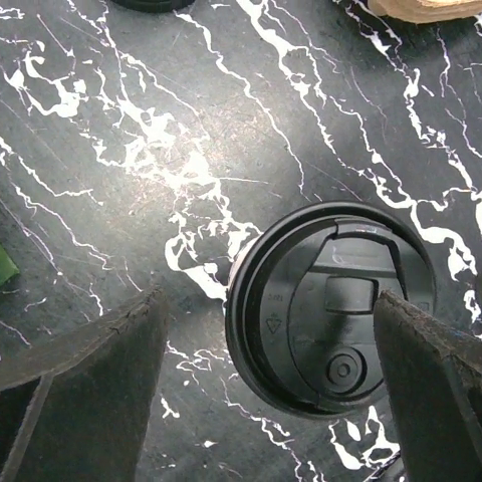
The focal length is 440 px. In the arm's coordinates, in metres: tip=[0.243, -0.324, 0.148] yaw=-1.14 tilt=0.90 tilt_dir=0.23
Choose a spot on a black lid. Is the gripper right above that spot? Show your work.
Black lid: pixel (338, 253)
Where the gripper would land: (264, 294)
Gap right in the picture ≈ 0.028 m
Gap up in the picture ≈ 0.015 m
Picture right, in the arm's axes = (cos(yaw), sin(yaw)) = (cos(-1.14), sin(-1.14)) = (0.418, -0.909)
Picture up, in the arm's axes = (-sin(yaw), cos(yaw)) = (0.909, 0.418)
Move = gap right × picture right + gap up × picture up = 0.028 × (0.418, -0.909) + 0.015 × (0.909, 0.418) = (0.025, -0.019) m
Target = tip + move = (0.243, -0.324) + (0.025, -0.019) = (0.268, -0.343) m
Distance to move = √(0.025² + (-0.019)²) = 0.031 m
Lined up (within 0.02 m)? 0.031 ≥ 0.02, so no
